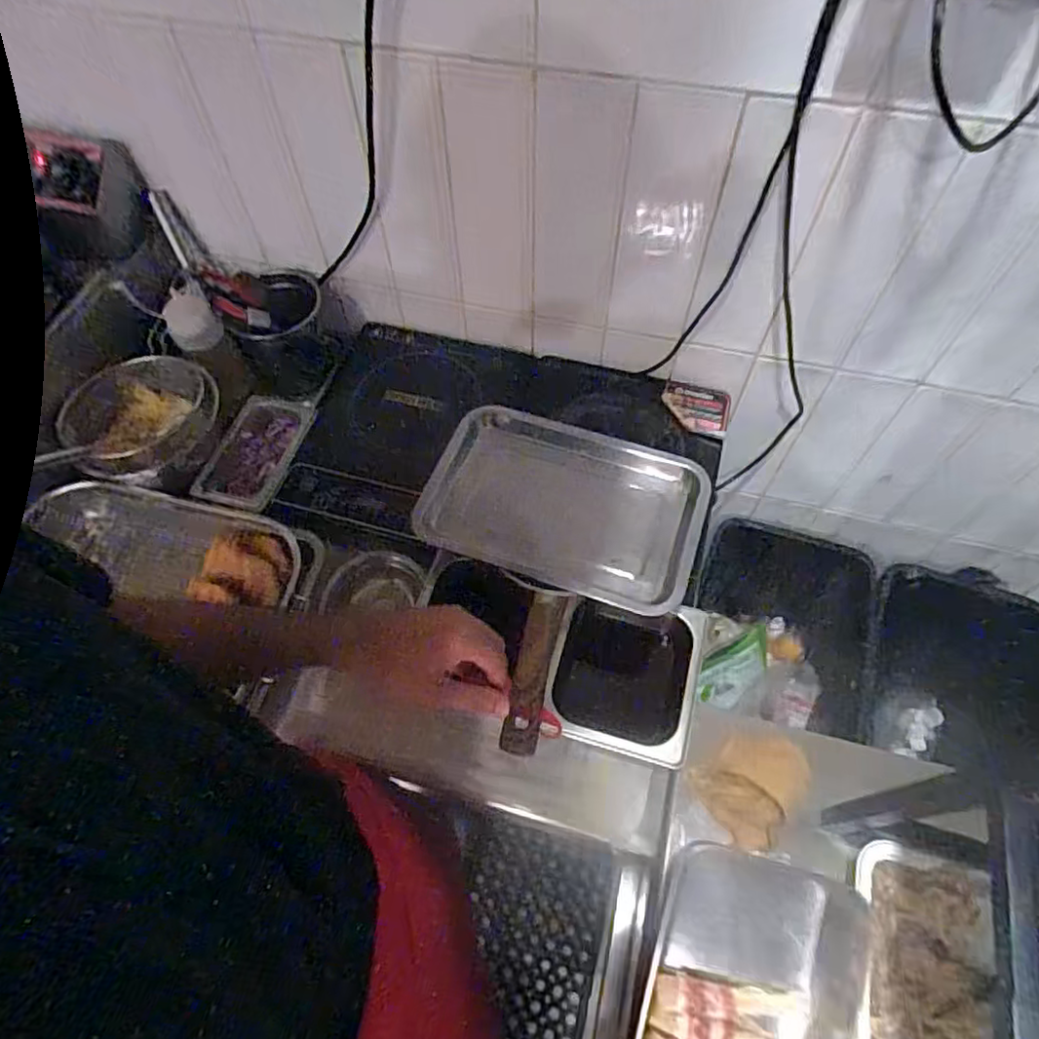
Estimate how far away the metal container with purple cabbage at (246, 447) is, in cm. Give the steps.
Endpoints: (291, 401), (223, 506)
Real size ≈ 17.6 cm
Apparent size = √((291 − 223)² + (506 − 401)²) = 125 px
Focal length ≈ 630 px
Depth = focal length × real size ÷ apparent size = 630 × 17.6 ÷ 125 = 88.7 cm
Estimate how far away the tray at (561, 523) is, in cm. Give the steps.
Endpoints: (432, 470), (697, 550)
Real size ≈ 32.6 cm
Apparent size = √((697 − 432)² + (550 − 470)²) = 277 px
Depth = focal length × real size ÷ apparent size = 630 × 32.6 ÷ 277 = 74.1 cm
